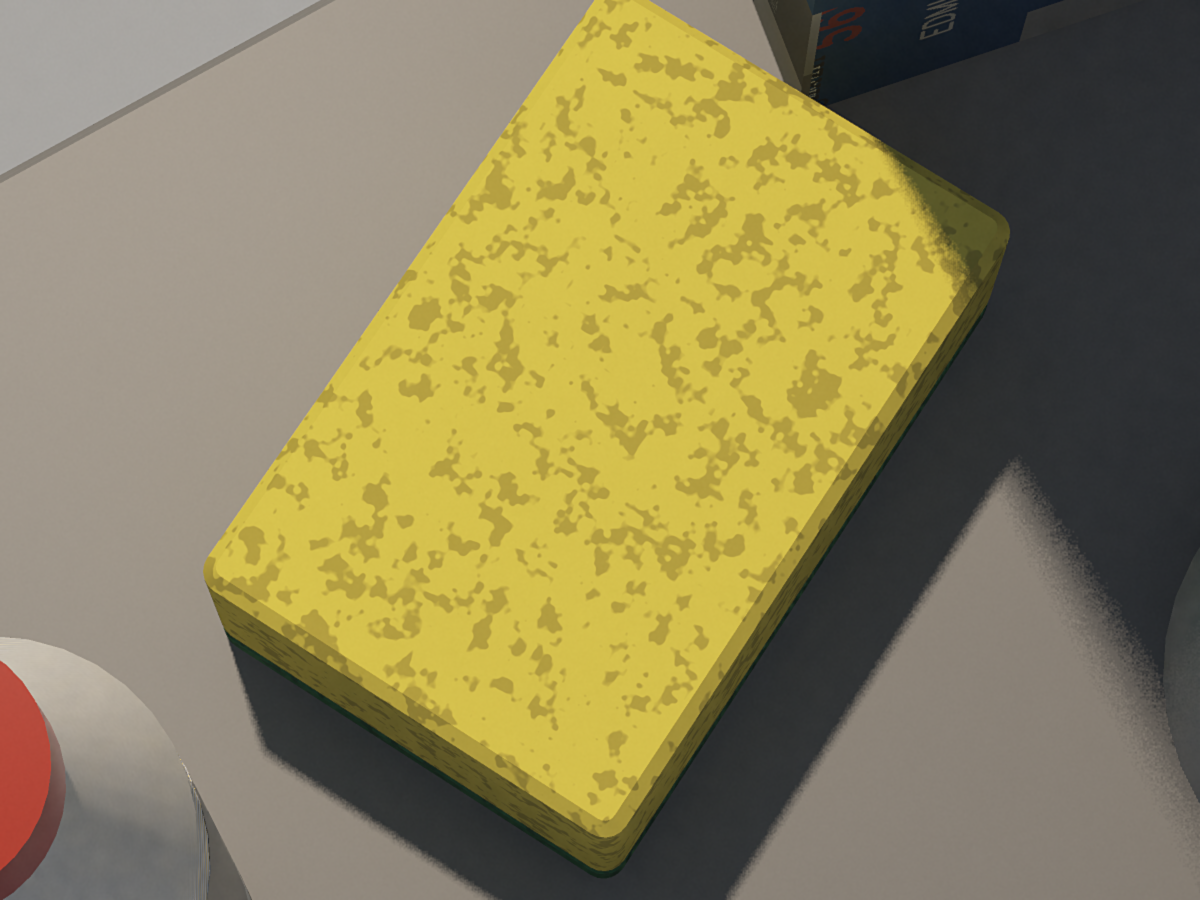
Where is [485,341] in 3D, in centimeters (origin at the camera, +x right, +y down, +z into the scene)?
(-1.7, -1.6, 58.0)

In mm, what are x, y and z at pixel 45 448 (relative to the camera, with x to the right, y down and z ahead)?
(-86, 0, 616)

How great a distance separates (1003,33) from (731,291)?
2.98 inches

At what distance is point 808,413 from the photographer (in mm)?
578

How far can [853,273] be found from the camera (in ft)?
1.914

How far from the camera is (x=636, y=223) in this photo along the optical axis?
0.585m

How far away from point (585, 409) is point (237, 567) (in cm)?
5.5

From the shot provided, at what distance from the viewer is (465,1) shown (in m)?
0.636

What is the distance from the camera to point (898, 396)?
0.579 meters

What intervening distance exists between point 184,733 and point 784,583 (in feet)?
0.320

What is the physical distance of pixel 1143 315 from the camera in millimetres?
623

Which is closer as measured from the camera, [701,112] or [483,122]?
[701,112]

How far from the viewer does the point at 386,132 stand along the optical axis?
0.630 meters

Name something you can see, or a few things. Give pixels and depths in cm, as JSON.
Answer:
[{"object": "sponge", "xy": [607, 429], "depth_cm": 57.7}]

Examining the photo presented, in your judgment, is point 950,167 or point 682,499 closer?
point 682,499

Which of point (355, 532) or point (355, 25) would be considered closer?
point (355, 532)

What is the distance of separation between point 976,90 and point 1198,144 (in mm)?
36

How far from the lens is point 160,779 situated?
0.477m
